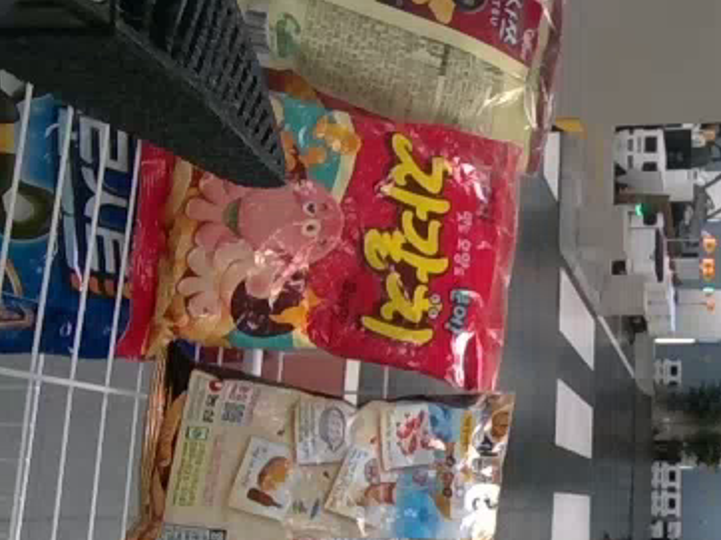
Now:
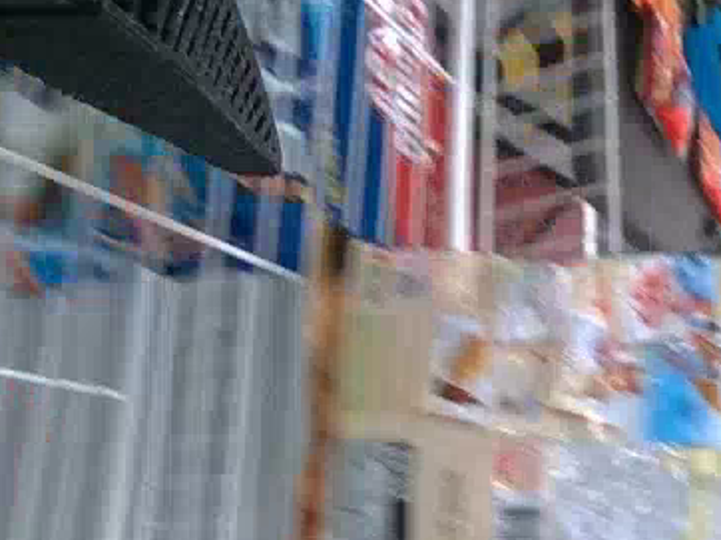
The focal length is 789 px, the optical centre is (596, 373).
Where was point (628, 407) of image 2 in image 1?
[384, 513]
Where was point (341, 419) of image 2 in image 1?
[173, 508]
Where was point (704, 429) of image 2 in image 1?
[435, 529]
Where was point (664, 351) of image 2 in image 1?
[414, 475]
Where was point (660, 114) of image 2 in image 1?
hidden
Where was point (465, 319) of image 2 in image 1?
[274, 443]
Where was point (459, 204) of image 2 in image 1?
hidden
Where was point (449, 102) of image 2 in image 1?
hidden
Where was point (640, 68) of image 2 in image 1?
hidden
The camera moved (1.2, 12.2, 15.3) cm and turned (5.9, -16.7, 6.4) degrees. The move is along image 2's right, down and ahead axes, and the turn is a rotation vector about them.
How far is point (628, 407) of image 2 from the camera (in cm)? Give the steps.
Match in image 1: (384, 513)
Lens distortion: small
With the camera's turn undone = (384, 513) rotated by (-5.9, 16.7, -6.4) degrees = (638, 603)
Disparity in y = 603 − 407 = 196 px
Pixels from centre = 603 − 373 = 230 px
Depth = (focal length × move down − pixels from centre × move ahead) / disparity = (789 × 12.2 − 230 × 15.3) / 196 = (9625.8 − 3519) / 196 = 6106.8 / 196 = 31.2 cm
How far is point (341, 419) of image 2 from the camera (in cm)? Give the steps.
Match in image 1: (173, 508)
Lens distortion: small
With the camera's turn undone = (173, 508) rotated by (-5.9, 16.7, -6.4) degrees = (449, 607)
Disparity in y = 607 − 419 = 188 px
Pixels from centre = 607 − 373 = 234 px
Depth = (focal length × move down − pixels from centre × move ahead) / disparity = (789 × 12.2 − 234 × 15.3) / 188 = (9625.8 − 3580.2) / 188 = 6045.6 / 188 = 32.2 cm
